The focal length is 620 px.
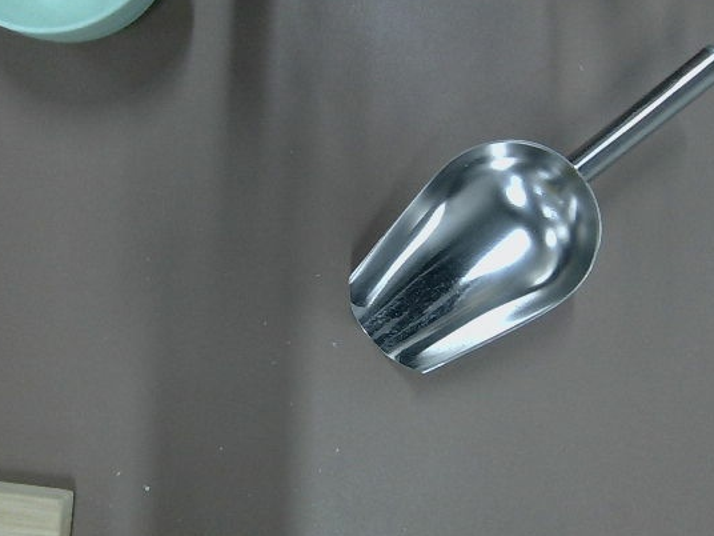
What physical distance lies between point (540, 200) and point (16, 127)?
32.4 centimetres

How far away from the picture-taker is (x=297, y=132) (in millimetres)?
380

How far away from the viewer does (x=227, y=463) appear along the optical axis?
1.228 feet

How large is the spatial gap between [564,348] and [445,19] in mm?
214

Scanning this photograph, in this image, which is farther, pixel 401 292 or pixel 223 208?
pixel 223 208

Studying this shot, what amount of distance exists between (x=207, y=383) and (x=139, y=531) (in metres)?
0.098

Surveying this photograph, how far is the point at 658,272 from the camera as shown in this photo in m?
0.373

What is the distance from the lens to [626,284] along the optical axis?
0.373 m

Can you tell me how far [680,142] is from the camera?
37.6 cm

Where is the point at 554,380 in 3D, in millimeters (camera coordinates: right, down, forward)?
(118, 67, 372)

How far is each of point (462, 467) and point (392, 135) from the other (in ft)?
0.674

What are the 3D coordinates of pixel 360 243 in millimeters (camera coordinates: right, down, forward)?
(2, -15, 377)

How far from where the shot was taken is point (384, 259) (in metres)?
0.354

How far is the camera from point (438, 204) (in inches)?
13.67

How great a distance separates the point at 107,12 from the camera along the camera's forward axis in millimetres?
329

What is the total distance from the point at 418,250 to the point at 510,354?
0.087 metres

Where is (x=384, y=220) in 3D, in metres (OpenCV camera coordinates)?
(0.017, -0.029, 0.378)

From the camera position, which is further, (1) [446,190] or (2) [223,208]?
(2) [223,208]

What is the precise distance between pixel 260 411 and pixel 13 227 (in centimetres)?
19.3

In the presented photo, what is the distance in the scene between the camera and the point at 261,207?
379 millimetres
